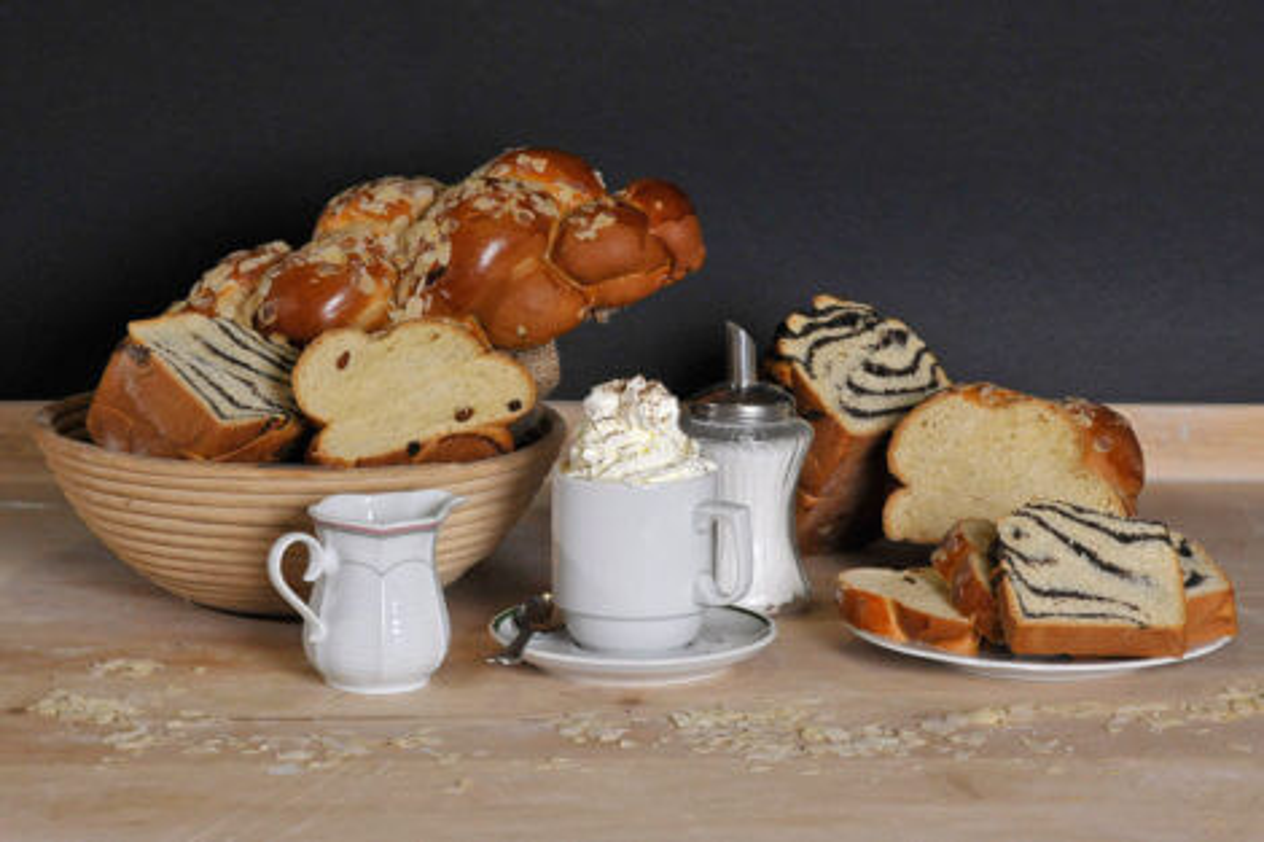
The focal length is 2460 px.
Operator: who is bigger, the bread slice at <1004, 458> or the white saucer at <1034, 663>?
Robot: the white saucer
Operator: The glass sugar shaker length?
Robot: about 0.5 feet
Operator: 0.2 feet wide hole, the sliced cake with dark swirl at <848, 410> pass or not
Reply YES or NO.
Robot: NO
Operator: How far off is the wicker basket at <262, 504> from whoever took this picture?
Robot: about 3.8 feet
